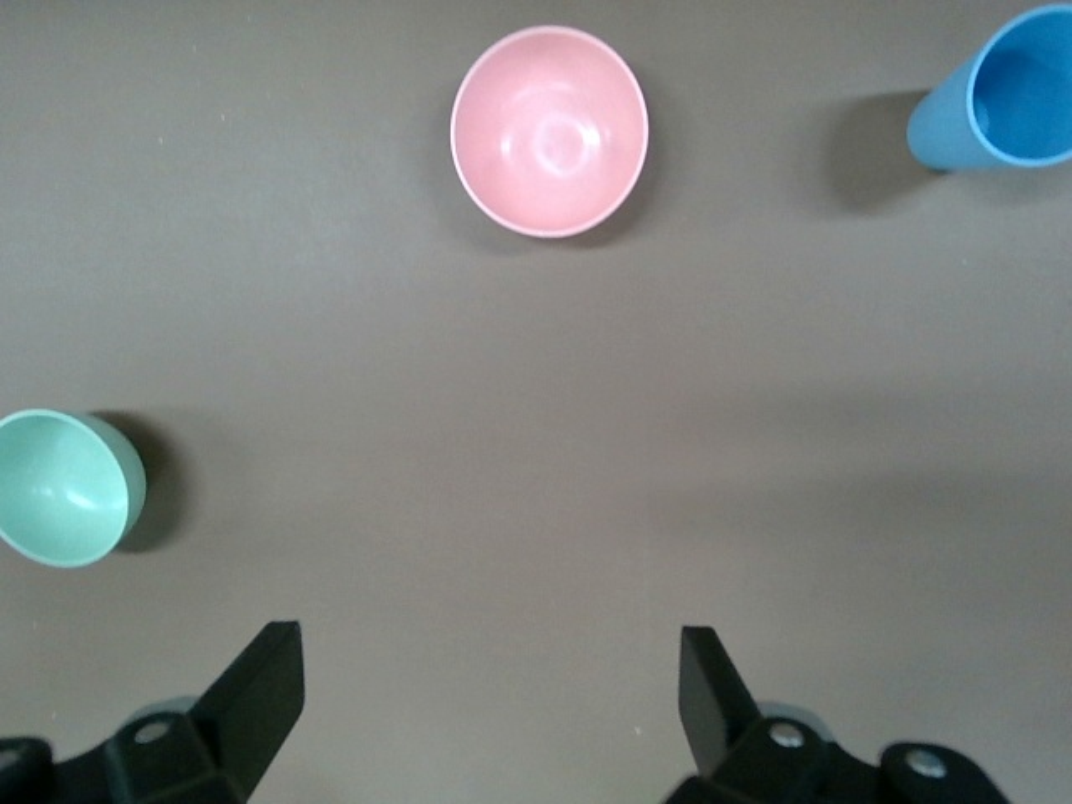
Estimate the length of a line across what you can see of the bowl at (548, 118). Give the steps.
Physical size: about 13.5 cm
Edge pixels: (451, 131), (647, 131)
Apparent size = 647 - 451 = 196 px
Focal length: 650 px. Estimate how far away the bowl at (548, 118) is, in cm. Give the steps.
Distance from the camera = focal length * physical size / apparent size = 650 * 13.5 / 196 = 44.8 cm
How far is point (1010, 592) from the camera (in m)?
0.525
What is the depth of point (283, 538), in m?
0.583
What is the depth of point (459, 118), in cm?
44.8
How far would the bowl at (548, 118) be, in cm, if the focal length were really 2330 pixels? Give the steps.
Distance from the camera = focal length * physical size / apparent size = 2330 * 13.5 / 196 = 160.5 cm
